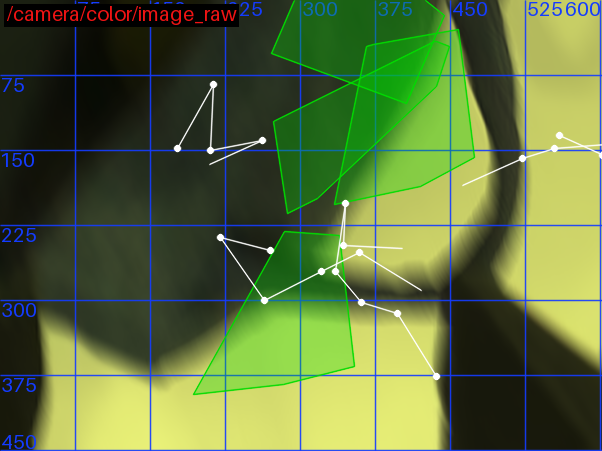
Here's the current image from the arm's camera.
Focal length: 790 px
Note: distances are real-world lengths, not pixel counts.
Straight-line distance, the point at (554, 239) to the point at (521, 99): 2.6 in.
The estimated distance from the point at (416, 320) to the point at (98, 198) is 8.1 in.
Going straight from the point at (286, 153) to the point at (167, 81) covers 1.7 in.
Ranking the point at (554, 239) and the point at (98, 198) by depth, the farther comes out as the point at (554, 239).
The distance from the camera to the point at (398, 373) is 15.6 in.
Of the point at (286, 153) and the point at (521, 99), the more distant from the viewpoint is the point at (521, 99).
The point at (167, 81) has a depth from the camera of 8.7 in.
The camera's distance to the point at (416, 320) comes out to 15.5 in.
